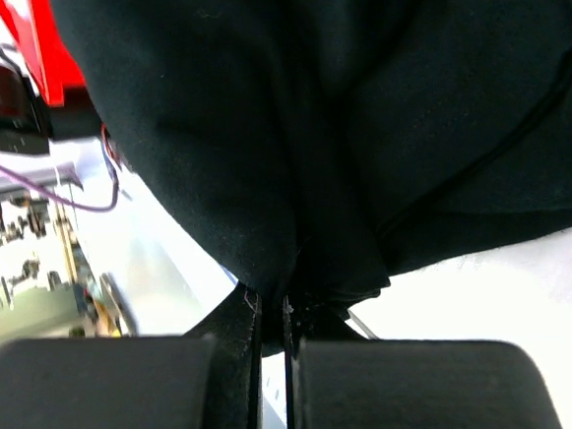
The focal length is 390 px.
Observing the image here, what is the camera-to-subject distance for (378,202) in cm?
13.6

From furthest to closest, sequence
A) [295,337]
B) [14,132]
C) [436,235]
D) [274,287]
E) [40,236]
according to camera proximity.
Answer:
[40,236], [14,132], [436,235], [274,287], [295,337]

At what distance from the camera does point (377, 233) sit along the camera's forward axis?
137mm

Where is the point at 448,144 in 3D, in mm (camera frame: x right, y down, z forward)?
(49, -21, 116)

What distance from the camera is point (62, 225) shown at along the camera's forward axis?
1312 mm

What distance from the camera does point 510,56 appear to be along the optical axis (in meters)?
0.100

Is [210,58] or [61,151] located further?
[61,151]

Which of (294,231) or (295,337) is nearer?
(295,337)

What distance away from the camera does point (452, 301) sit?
14.0 cm

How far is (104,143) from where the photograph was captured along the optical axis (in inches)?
18.36

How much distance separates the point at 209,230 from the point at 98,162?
0.533m

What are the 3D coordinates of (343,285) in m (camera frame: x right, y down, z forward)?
(0.019, 0.023, 0.127)

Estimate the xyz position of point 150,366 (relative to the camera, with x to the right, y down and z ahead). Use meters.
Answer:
(-0.012, 0.013, 0.032)

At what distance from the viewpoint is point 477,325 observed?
134 mm

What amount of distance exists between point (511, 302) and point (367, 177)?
6.1 cm

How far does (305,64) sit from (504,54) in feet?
0.202

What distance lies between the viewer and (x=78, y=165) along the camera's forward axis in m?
0.727

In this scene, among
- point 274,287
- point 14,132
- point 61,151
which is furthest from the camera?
point 61,151

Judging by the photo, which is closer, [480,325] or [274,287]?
[274,287]

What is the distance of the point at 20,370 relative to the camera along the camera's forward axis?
0.032 meters

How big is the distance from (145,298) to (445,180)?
0.500 meters

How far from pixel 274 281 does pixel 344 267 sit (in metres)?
0.030
